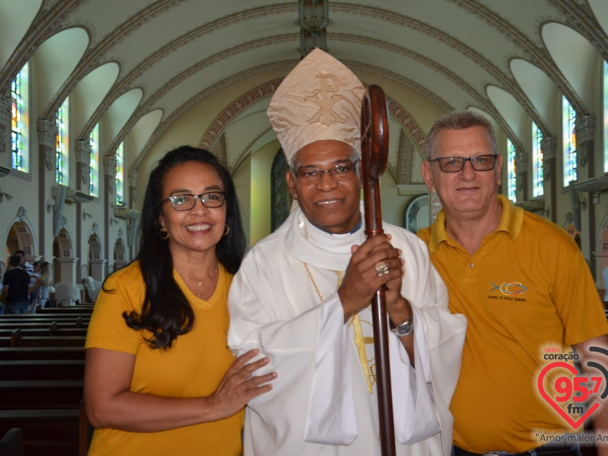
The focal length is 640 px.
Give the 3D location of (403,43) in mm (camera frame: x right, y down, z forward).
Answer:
(2432, -4532, 15771)

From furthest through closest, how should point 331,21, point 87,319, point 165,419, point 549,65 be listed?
1. point 331,21
2. point 549,65
3. point 87,319
4. point 165,419

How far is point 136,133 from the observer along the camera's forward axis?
59.3 ft

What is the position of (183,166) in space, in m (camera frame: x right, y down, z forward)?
(-0.38, -0.19, 2.03)

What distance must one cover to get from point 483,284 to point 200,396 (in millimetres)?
936

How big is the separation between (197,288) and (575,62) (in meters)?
12.9

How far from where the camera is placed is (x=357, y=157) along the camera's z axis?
6.90ft

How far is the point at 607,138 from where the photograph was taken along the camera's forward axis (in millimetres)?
12652

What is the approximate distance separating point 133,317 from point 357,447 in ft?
2.52

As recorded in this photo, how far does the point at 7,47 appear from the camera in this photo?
1093 cm

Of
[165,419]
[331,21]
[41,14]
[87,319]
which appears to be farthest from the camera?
[331,21]

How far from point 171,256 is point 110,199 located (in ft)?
51.5

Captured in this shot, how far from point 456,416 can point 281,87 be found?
1275mm

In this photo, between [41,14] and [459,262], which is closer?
[459,262]

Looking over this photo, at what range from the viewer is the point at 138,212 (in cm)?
1812

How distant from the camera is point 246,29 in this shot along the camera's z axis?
1527 cm

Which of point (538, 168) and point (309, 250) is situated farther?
point (538, 168)

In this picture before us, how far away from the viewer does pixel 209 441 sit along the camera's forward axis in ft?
6.29

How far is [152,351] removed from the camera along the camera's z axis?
1.90 metres

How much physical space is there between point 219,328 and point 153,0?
12.1 meters

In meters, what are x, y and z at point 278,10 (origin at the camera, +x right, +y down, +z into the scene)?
(-0.57, -4.93, 14.53)

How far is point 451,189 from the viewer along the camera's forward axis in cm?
202

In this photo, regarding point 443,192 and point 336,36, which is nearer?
point 443,192
